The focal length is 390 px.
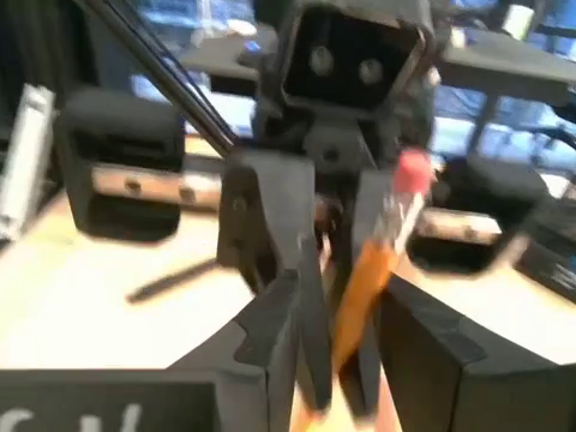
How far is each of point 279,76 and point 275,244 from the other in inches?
2.49

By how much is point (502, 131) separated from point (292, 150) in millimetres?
3422

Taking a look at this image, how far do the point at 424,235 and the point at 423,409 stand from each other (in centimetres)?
8.1

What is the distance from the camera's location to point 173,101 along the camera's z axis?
39.5 cm

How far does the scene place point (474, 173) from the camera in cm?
13.6

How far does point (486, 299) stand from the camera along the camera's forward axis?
364 mm

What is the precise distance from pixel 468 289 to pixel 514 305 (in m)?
0.043

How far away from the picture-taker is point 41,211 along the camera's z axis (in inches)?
15.91

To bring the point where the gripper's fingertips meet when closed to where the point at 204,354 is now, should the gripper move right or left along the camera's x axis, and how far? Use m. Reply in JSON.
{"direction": "left", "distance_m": 0.028}

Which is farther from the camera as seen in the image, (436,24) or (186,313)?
(186,313)

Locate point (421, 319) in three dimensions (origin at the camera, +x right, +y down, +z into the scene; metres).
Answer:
(0.025, 0.020, 0.072)

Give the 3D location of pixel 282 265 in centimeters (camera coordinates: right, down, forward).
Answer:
(-0.1, 1.4, 11.4)

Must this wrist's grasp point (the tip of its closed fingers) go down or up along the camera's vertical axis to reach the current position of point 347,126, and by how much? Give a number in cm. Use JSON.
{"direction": "up", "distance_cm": 5.2}

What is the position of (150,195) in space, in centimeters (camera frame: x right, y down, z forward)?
(-4.9, -0.7, 14.1)

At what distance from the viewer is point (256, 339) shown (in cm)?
6.7

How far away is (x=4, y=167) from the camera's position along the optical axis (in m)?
0.448

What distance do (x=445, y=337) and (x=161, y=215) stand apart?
114mm

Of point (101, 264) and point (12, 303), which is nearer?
point (12, 303)

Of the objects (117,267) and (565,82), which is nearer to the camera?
(117,267)

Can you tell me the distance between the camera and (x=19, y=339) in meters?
0.282

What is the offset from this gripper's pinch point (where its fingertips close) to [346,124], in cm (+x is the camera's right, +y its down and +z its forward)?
(0.7, -5.3, 3.9)

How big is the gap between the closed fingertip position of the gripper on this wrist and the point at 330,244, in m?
0.035

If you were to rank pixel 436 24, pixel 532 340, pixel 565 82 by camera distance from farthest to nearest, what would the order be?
pixel 565 82
pixel 532 340
pixel 436 24

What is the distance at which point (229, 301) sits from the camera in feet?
1.086

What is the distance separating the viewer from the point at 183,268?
0.358m

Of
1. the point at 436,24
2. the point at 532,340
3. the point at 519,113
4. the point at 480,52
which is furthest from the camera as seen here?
the point at 519,113

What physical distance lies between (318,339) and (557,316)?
13.94 inches
